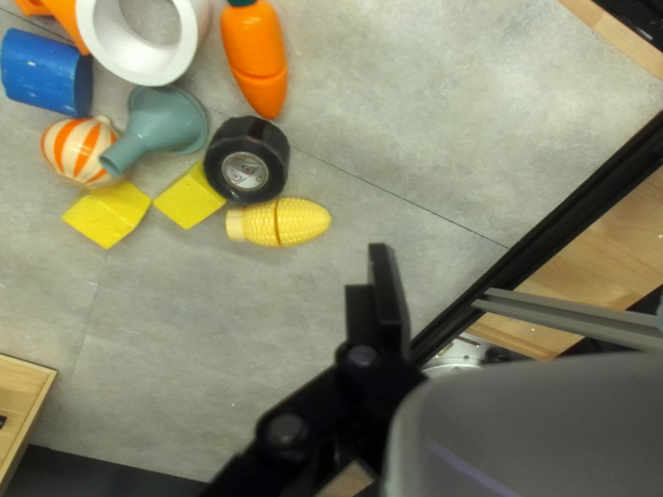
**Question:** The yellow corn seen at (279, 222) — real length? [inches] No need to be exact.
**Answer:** 3 inches

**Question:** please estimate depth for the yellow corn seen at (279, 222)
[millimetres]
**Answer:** 362 millimetres

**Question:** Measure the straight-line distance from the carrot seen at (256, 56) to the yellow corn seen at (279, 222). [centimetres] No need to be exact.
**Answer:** 12 centimetres

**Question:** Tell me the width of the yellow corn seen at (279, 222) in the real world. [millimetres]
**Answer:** 36 millimetres

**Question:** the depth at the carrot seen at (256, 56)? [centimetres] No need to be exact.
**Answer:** 28 centimetres

